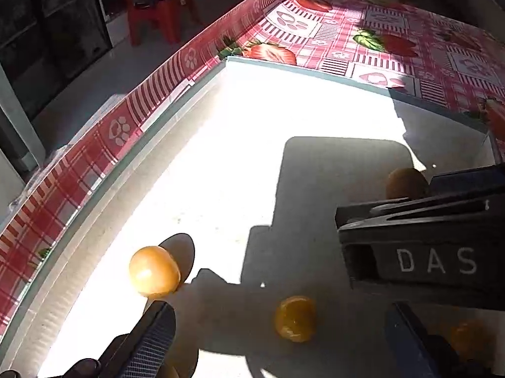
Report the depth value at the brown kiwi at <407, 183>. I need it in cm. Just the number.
15.7

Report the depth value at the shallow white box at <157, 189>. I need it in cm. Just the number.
17.4

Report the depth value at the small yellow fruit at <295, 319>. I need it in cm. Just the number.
11.9

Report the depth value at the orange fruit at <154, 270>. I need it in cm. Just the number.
12.6

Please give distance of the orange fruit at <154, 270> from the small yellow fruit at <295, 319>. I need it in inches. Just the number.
2.5

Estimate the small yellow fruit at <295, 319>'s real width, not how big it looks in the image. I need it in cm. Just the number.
1.8

